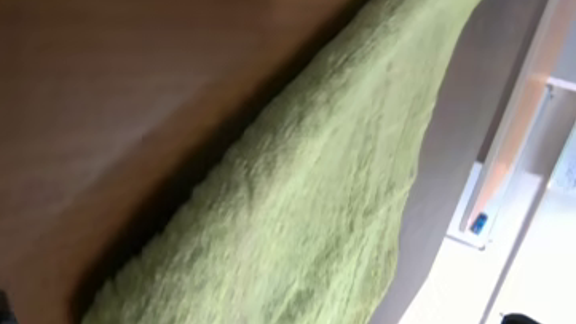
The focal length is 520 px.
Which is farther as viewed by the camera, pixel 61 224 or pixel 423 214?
pixel 423 214

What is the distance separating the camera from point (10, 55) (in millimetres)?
73

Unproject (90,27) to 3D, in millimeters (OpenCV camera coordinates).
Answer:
(-33, -23, 84)

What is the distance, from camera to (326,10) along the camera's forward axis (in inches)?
6.47

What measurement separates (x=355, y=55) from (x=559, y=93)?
3290 mm

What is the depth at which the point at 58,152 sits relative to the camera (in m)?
0.088

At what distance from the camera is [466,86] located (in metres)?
0.496

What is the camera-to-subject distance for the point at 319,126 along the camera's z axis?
0.155 m

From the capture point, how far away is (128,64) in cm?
9.6

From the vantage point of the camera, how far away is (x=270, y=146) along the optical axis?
14.2 cm

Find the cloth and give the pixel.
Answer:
(291, 219)

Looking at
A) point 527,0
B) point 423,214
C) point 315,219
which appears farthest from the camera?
point 527,0

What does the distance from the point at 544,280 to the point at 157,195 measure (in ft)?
11.682

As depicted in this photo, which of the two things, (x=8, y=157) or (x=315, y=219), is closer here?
(x=8, y=157)

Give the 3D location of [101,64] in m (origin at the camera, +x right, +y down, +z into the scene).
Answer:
(-0.033, -0.017, 0.090)

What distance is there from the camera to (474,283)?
331.7 cm

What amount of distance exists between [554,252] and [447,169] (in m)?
2.982

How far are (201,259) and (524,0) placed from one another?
2.150ft
